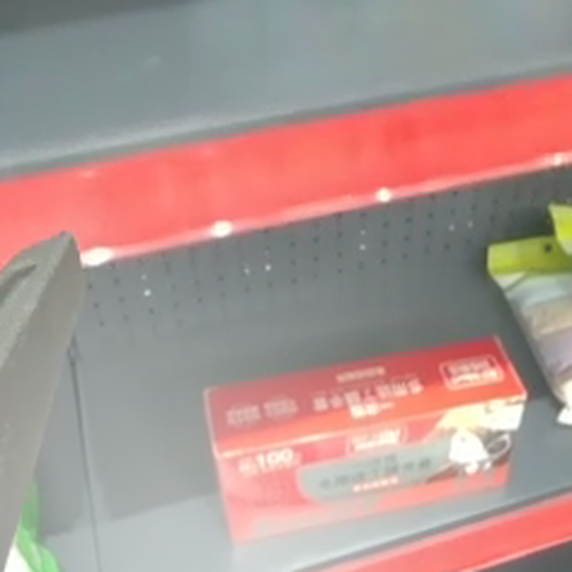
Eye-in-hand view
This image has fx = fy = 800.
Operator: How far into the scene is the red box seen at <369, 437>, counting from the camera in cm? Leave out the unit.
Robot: 58.5
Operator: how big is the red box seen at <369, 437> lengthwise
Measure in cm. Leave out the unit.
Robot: 23.6
